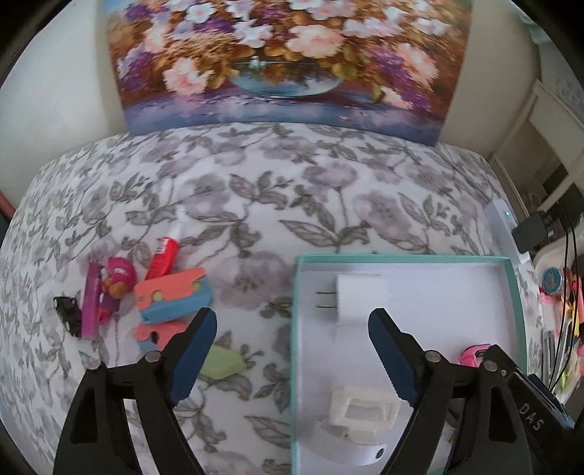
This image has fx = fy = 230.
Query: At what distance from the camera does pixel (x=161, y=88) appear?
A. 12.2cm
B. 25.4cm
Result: B. 25.4cm
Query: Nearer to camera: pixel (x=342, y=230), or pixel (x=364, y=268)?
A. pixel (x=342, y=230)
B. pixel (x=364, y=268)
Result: B. pixel (x=364, y=268)
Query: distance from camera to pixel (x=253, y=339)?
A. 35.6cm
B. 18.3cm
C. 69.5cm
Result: B. 18.3cm
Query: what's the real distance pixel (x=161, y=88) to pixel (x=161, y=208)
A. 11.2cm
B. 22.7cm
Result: B. 22.7cm
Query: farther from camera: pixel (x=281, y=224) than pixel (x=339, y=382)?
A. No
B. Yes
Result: B. Yes
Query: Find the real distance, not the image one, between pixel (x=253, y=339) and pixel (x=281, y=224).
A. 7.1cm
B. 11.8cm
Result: B. 11.8cm
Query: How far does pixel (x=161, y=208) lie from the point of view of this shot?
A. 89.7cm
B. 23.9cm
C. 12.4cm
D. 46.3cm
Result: B. 23.9cm
